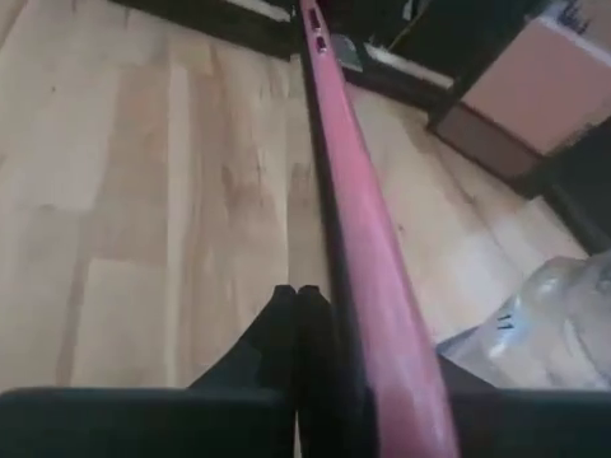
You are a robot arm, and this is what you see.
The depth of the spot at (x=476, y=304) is 36.6 centimeters.
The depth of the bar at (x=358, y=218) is 6.3 centimeters.
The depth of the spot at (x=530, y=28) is 46.8 centimeters.
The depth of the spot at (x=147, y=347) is 20.5 centimeters.
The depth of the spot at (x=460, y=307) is 35.3 centimeters.
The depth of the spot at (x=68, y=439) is 3.4 centimeters.
